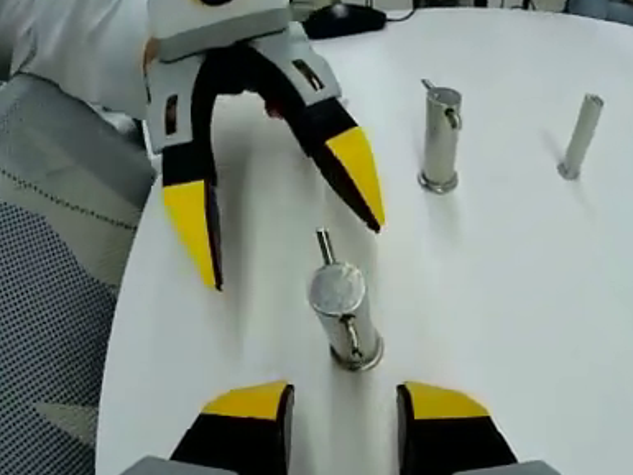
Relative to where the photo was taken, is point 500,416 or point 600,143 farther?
point 600,143

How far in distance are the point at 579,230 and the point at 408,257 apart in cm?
11.2

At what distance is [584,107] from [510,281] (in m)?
0.12

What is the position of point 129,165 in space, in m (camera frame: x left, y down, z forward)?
(0.172, -0.065, 0.280)

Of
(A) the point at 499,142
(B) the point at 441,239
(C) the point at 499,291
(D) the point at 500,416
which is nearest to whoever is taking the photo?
(D) the point at 500,416

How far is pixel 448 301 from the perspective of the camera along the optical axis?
0.541 ft

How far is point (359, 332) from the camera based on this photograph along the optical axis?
0.12m

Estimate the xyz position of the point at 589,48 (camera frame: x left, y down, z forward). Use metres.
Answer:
(-0.360, -0.252, 0.302)

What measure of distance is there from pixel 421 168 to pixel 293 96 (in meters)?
0.10

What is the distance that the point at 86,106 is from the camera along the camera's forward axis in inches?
9.38

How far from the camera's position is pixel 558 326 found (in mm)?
141

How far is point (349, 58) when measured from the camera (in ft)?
1.11

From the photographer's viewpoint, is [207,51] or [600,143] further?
[600,143]

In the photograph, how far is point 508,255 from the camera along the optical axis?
172mm

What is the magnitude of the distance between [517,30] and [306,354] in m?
0.46

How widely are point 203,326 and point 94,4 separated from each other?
0.25m

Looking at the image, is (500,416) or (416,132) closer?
(500,416)

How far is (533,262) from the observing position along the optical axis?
16.5 centimetres

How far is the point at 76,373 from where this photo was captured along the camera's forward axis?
21.4cm

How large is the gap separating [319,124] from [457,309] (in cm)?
11.3

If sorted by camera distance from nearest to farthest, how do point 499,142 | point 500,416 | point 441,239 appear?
point 500,416
point 441,239
point 499,142

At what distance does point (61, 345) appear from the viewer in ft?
0.68

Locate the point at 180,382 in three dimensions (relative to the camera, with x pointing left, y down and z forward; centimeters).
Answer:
(7.4, 7.8, 16.6)
